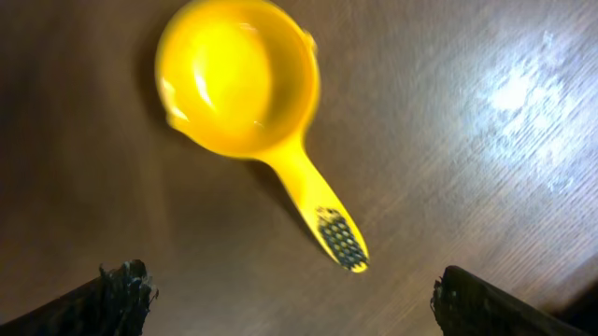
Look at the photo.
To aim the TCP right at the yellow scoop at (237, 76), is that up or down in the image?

up

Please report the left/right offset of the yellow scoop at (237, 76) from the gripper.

left by 0.030 m

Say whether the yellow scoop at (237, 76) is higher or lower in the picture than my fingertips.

higher

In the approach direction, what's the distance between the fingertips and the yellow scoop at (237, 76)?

0.086 m

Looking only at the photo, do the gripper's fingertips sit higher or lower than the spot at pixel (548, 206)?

lower

